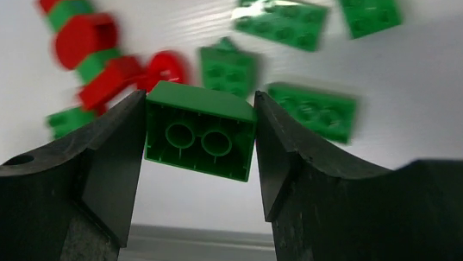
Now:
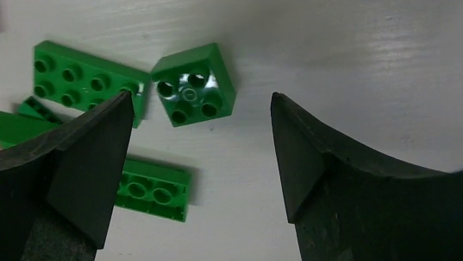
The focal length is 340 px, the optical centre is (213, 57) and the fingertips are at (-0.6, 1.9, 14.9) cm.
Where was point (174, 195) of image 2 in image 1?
[340, 118]
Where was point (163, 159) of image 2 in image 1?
[329, 87]
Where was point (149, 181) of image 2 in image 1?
[317, 106]
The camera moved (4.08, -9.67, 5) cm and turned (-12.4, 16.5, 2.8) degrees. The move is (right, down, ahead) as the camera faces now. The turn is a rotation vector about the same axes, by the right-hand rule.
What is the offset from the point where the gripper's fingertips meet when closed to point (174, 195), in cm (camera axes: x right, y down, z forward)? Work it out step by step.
Same point in image 1: (340, 118)
Lens distortion: small
Corrected for the turn = (340, 118) rotated by (12.4, -16.5, -2.8) degrees = (236, 38)
Disparity in y = 38 − 195 = -157 px
Pixels from centre = 38 − 57 = -19 px
Depth = (focal length × move down − pixels from centre × move ahead) / disparity = (340 × (-9.67) − (-19) × 5) / (-157) = (-3287.8 − (-95)) / (-157) = -3192.8 / (-157) = 20.3 cm
Right of the camera = (x − centre x) × depth / focal length = (174 − 213) × 20.3 / 340 = -2.3 cm
Down from the camera = (y − centre y) × depth / focal length = (195 − 57) × 20.3 / 340 = 8.2 cm
From the fingertips = (right, down, depth) − fingertips = (-2.3, 8.2, 20.3) − (-0.6, 1.9, 14.9) = (-1.7, 6.3, 5.4) cm
Between the fingers? no
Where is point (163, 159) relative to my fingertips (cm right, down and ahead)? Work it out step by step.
Same point in image 1: (329, 87)
Lens distortion: small
Corrected for the turn = (329, 87) rotated by (12.4, -16.5, -2.8) degrees = (226, 10)
Disparity in y = 10 − 159 = -149 px
Pixels from centre = 10 − 57 = -47 px
Depth = (focal length × move down − pixels from centre × move ahead) / disparity = (340 × (-9.67) − (-47) × 5) / (-149) = (-3287.8 − (-235)) / (-149) = -3052.8 / (-149) = 20.5 cm
Right of the camera = (x − centre x) × depth / focal length = (163 − 213) × 20.5 / 340 = -3.0 cm
Down from the camera = (y − centre y) × depth / focal length = (159 − 57) × 20.5 / 340 = 6.2 cm
From the fingertips = (right, down, depth) − fingertips = (-3.0, 6.2, 20.5) − (-0.6, 1.9, 14.9) = (-2.4, 4.3, 5.6) cm
Between the fingers? no
